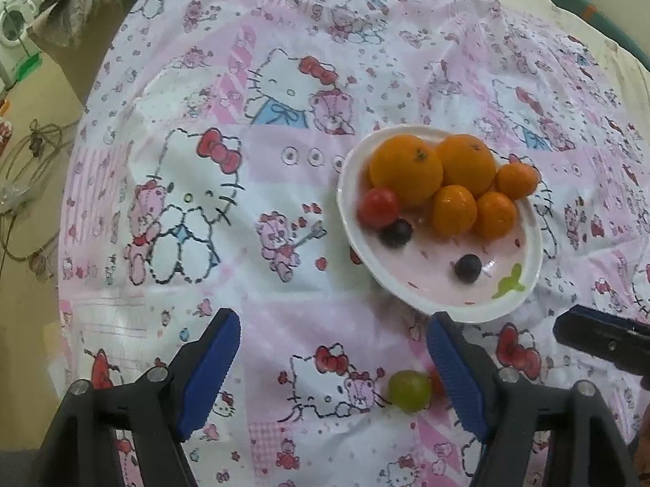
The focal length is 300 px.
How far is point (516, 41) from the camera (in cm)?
42.4
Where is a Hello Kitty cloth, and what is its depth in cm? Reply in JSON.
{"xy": [243, 76], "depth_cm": 27.1}
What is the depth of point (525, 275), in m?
0.217
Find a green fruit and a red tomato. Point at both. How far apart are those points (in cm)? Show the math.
Green fruit: at (409, 387), depth ≈ 17.6 cm
Red tomato: at (377, 211), depth ≈ 21.3 cm
Offset across the image ≈ 12.0 cm
Depth offset = 21.3 - 17.6 = 3.7 cm
Distance = √(offset across the image² + depth offset²) = √(12.0² + 3.7²) = 12.6 cm
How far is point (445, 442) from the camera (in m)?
0.170
